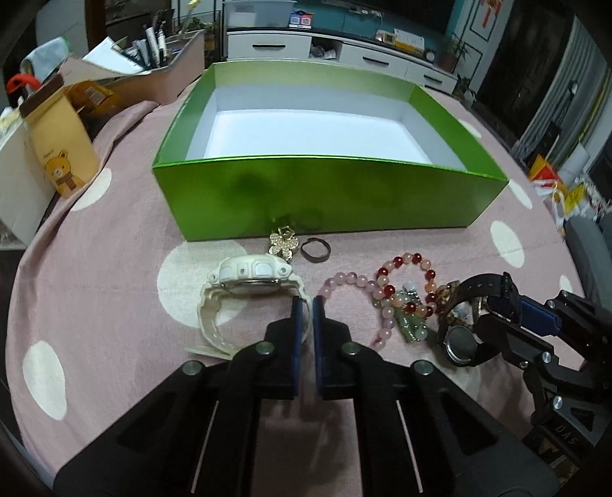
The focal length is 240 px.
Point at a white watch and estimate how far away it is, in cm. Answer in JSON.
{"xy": [245, 291], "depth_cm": 13.4}
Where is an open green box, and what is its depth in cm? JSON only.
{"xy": [306, 191], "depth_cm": 13.5}
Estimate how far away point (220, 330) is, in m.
0.132
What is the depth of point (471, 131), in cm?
38.4
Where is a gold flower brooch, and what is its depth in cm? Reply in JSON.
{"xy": [281, 243], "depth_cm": 15.7}
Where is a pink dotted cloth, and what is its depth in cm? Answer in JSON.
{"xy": [115, 275], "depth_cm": 13.5}
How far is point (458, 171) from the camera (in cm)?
13.3
